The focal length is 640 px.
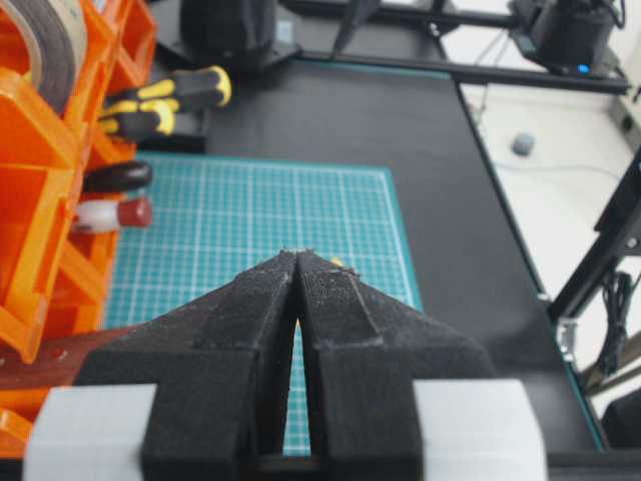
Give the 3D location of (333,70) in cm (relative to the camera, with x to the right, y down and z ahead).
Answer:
(3.4, -22.6, 86.5)

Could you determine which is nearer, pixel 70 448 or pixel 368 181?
pixel 70 448

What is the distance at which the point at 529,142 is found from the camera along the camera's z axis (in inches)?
85.53

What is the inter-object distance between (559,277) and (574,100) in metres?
1.03

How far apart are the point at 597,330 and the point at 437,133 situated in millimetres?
1107

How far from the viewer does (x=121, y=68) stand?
48.0cm

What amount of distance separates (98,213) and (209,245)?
0.754ft

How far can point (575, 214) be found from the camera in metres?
2.01

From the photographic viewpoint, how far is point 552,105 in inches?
97.24

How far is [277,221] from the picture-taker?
25.39 inches

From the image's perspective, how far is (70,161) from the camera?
281mm

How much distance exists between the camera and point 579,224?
6.509 ft

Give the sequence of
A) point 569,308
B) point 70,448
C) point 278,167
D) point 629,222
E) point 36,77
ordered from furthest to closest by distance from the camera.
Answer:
point 278,167, point 569,308, point 629,222, point 36,77, point 70,448

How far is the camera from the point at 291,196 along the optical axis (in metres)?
0.68

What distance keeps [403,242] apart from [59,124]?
0.43 meters

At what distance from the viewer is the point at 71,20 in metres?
0.29

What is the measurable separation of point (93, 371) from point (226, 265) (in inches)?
20.51

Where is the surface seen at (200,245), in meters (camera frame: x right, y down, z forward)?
(-0.102, 0.008, 0.607)

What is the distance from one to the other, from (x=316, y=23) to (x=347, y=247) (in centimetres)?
46.2

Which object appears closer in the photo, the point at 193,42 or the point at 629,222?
the point at 629,222

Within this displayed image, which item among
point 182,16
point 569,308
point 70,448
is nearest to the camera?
point 70,448

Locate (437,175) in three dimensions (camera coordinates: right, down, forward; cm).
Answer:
(15.0, -7.1, 73.9)

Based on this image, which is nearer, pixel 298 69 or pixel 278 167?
pixel 278 167
